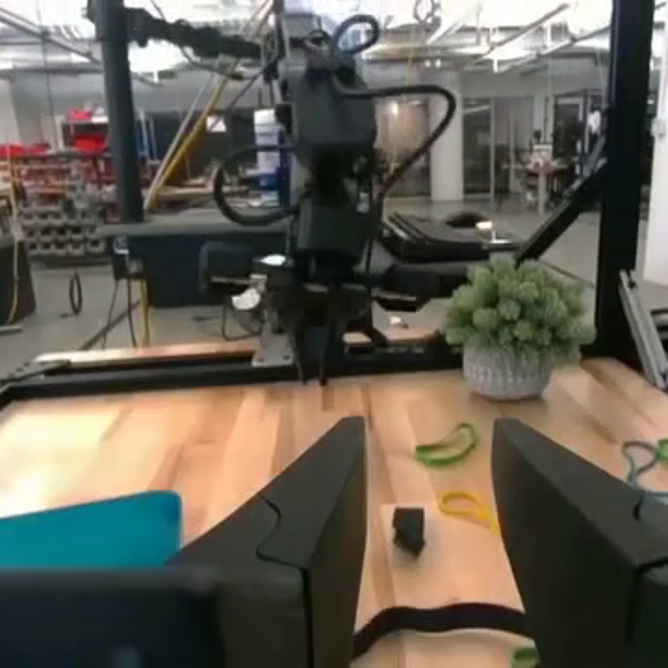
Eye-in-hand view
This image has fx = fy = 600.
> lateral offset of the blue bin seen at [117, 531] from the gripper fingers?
The TCP must translate sideways to align with the blue bin seen at [117, 531], by 16.6 centimetres left.
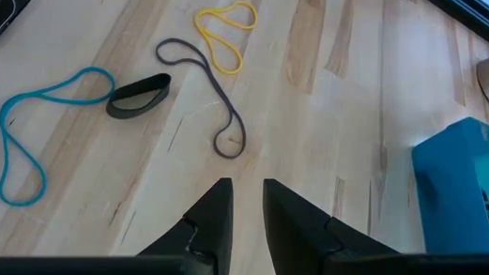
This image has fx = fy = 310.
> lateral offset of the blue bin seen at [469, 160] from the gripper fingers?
The TCP must translate sideways to align with the blue bin seen at [469, 160], by 23.0 centimetres right.
